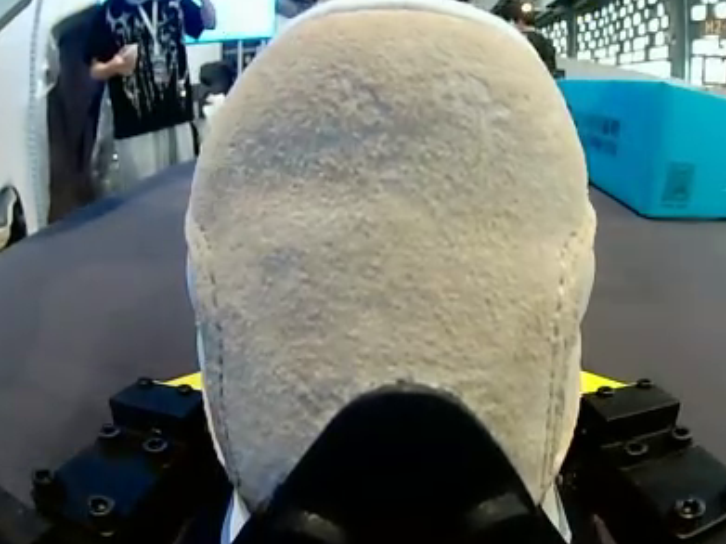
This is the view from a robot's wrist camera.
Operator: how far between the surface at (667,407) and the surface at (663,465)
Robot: around 1.7 centimetres
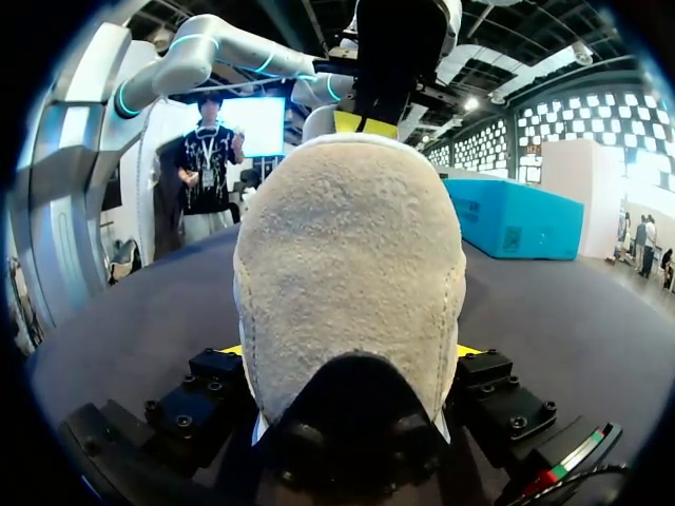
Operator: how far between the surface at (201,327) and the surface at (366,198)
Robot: around 18.5 centimetres
